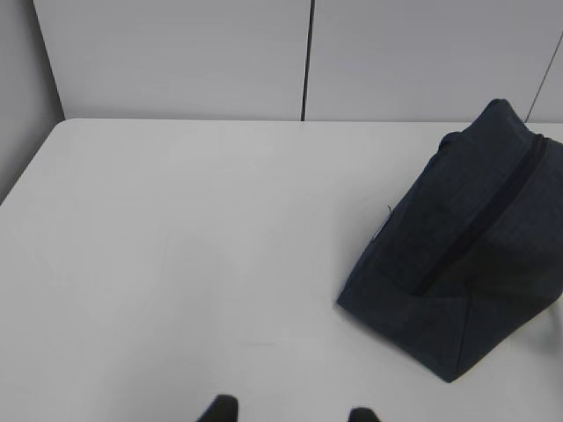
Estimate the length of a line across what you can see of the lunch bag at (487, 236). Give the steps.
Actual size ≈ 22.5 cm
Opposite edges: (406, 352), (555, 141)
Apparent size = √((555 - 406)² + (352 - 141)²) = 258 px
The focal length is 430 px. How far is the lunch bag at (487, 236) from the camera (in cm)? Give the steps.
Distance from the camera = focal length × actual size / apparent size = 430 × 22.5 / 258 = 37.5 cm
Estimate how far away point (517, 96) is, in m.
0.78
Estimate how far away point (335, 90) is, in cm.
75.9
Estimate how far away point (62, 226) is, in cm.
54.2
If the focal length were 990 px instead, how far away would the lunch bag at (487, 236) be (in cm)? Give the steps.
Distance from the camera = focal length × actual size / apparent size = 990 × 22.5 / 258 = 86.3 cm
